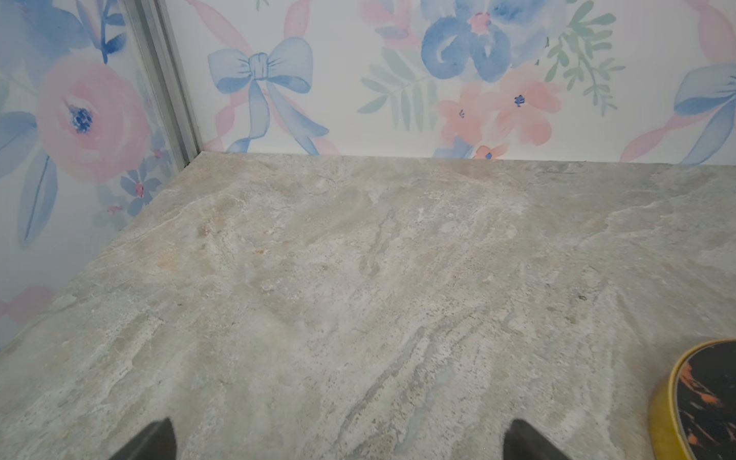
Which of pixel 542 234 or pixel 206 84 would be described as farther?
pixel 206 84

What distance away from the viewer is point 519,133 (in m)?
0.469

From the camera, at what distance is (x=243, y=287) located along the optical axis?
0.884 feet

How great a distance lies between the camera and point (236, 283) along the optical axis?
0.896ft

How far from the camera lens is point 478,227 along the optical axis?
1.113ft

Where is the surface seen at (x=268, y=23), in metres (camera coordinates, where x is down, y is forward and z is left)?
(-0.235, 0.420, 0.123)

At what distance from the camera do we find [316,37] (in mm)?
426

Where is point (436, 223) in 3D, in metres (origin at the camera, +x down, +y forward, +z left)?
(-0.005, 0.345, -0.065)

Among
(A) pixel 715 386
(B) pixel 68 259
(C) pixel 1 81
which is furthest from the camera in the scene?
(B) pixel 68 259

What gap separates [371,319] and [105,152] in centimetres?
35.4

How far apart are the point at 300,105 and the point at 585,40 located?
1.119ft

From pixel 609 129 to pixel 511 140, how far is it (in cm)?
11.3

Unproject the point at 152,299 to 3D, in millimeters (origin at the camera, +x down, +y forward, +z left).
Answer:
(52, 257, 172)

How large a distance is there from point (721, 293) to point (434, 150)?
0.308m

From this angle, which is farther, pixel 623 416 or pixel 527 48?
pixel 527 48

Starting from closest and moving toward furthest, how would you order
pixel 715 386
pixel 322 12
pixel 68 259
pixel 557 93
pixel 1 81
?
1. pixel 715 386
2. pixel 1 81
3. pixel 68 259
4. pixel 322 12
5. pixel 557 93

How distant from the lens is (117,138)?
1.261 ft

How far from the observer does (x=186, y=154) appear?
19.29 inches

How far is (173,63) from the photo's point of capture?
0.436 m

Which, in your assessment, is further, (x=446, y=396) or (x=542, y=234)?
(x=542, y=234)

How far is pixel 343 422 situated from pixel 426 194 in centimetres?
24.8

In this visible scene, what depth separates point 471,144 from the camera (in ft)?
1.575

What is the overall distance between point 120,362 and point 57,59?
0.942 feet
